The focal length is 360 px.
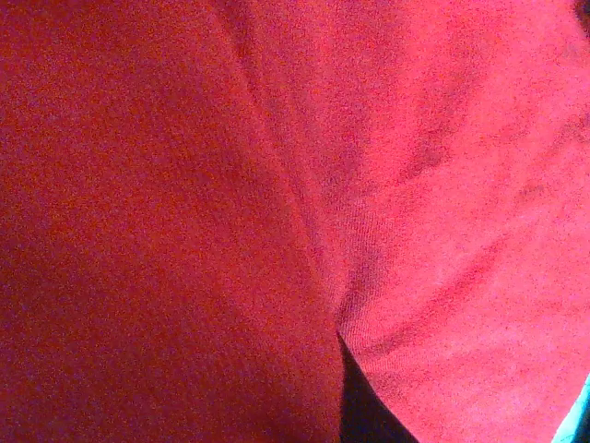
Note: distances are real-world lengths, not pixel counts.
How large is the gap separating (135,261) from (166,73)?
0.038 metres

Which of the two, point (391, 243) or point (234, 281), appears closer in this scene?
point (234, 281)

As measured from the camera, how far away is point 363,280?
104 millimetres

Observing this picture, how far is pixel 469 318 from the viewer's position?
0.128 metres

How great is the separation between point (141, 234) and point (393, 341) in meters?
0.082

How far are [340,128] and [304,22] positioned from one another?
0.028 metres

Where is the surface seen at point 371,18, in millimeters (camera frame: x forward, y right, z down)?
(100, 21, -56)

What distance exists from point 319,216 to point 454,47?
0.245 ft

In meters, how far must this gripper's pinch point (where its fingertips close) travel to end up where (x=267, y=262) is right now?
0.032

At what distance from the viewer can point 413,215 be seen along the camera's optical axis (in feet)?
0.363

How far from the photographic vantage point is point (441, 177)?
11.6cm

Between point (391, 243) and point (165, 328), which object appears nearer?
point (165, 328)

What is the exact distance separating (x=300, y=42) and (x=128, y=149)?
52mm

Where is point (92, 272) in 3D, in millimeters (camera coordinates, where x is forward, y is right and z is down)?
(58, -33, 8)

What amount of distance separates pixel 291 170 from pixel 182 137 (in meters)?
0.029

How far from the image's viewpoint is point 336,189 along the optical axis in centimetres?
10.0

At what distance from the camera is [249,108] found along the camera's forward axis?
0.081 m

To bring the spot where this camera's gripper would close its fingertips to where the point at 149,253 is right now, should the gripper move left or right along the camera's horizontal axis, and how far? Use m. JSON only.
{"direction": "left", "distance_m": 0.027}

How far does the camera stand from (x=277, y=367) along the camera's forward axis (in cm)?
6.6

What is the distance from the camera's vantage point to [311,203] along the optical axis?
0.312ft

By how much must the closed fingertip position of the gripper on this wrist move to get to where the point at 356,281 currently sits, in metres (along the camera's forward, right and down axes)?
(0.008, 0.016, -0.016)

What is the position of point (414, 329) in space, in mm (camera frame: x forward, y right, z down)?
(115, 38, 35)

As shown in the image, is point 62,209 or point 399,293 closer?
point 62,209

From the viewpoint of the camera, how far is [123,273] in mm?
60

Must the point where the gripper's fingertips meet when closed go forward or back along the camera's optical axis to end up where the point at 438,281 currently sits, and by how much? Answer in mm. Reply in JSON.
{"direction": "forward", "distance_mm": 23}
